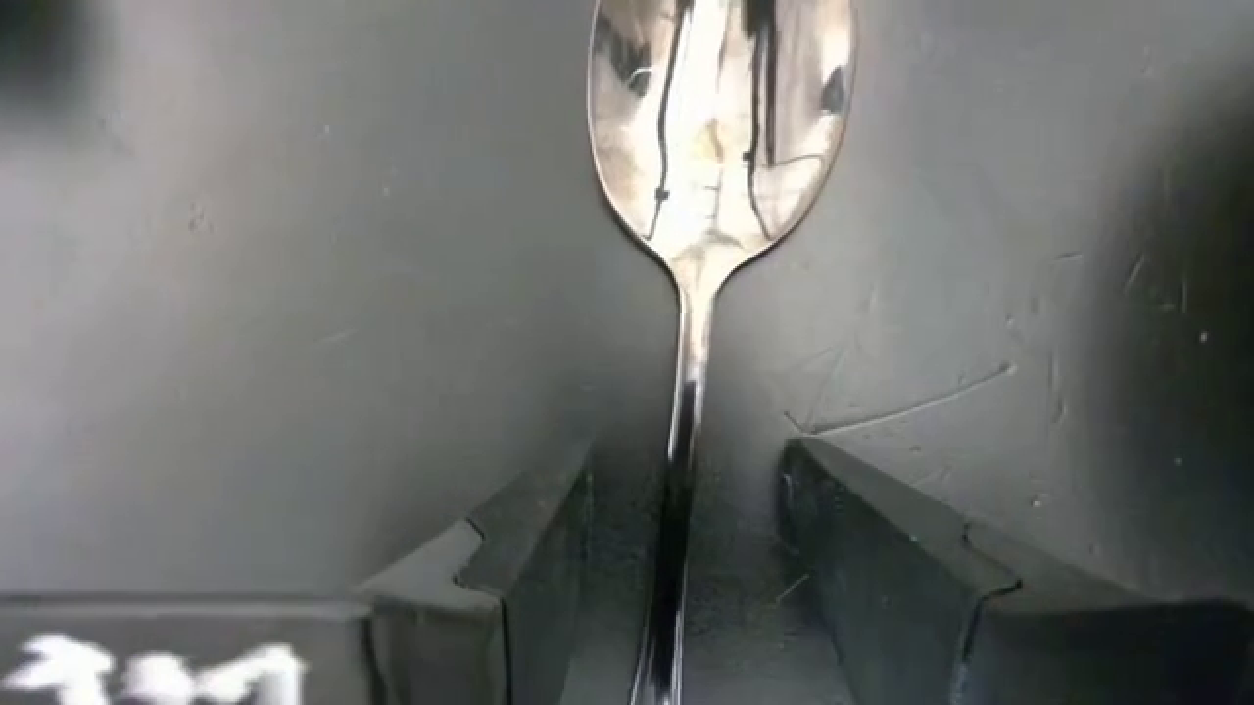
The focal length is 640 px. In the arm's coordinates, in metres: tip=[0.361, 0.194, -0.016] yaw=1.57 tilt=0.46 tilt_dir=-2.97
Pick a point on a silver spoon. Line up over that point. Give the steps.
Silver spoon: pixel (720, 75)
Where the gripper would land: (693, 465)
Gap right in the image ≈ 0.005 m
Gap up in the image ≈ 0.062 m
Image right, in the arm's axes = (cos(yaw), sin(yaw)) = (cos(1.57), sin(1.57)) = (0.001, 1.000)
Image up, in the arm's axes = (-sin(yaw), cos(yaw)) = (-1.000, 0.001)
Move = gap right × image right + gap up × image up = 0.005 × (0.001, 1.000) + 0.062 × (-1.000, 0.001) = (-0.062, 0.005) m
Target = tip + move = (0.361, 0.194) + (-0.062, 0.005) = (0.299, 0.199) m
Distance to move = √((-0.062)² + 0.005²) = 0.062 m
Lined up already (within 0.02 m)? 0.062 ≥ 0.02, so no
